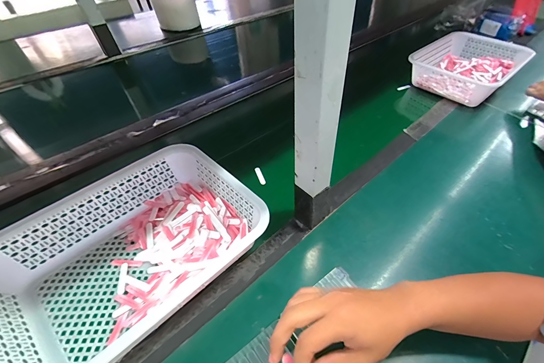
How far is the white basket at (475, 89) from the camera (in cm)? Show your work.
Opposite edges: (411, 82), (535, 52)
Real size ≈ 41.7 cm
Size in the image = √((535 - 411)² + (82 - 52)²) = 128 px
Focal length ≈ 260 px
Distance = focal length · real size / size in the image = 260 · 41.7 / 128 = 84.7 cm
